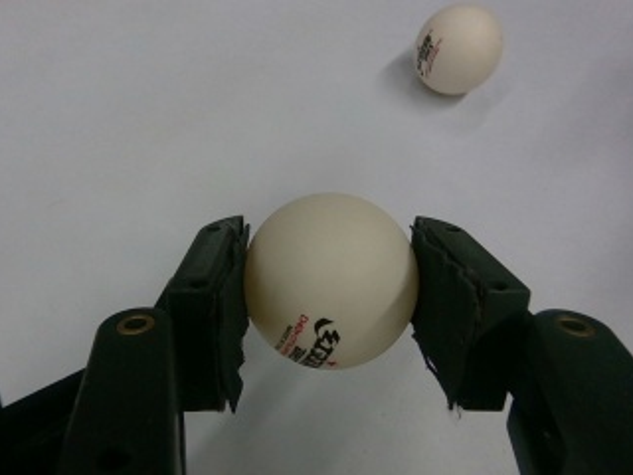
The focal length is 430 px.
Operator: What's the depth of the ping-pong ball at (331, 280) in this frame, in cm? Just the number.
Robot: 7.1
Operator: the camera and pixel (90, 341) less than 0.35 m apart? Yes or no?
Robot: Yes
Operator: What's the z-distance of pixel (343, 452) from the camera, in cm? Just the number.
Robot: 14.5
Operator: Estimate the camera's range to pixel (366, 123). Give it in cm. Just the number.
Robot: 21.2
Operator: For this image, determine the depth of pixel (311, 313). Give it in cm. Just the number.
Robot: 7.2
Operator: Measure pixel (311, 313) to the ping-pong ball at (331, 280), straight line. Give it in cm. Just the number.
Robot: 0.7
